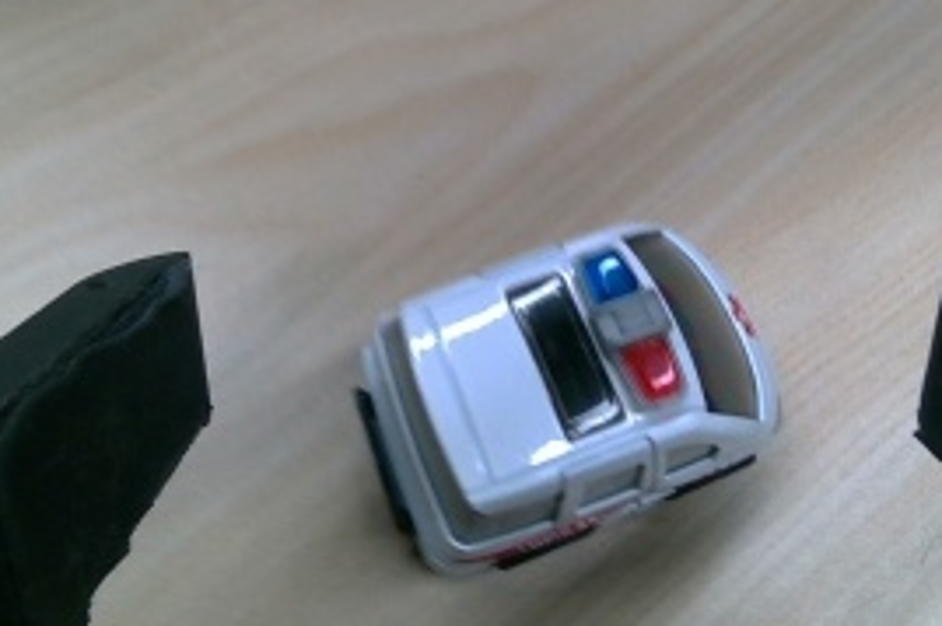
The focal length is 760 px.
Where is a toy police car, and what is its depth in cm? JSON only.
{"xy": [569, 396], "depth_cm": 9.4}
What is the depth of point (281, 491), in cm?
12.8
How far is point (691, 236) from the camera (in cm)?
15.1
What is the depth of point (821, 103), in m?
0.17
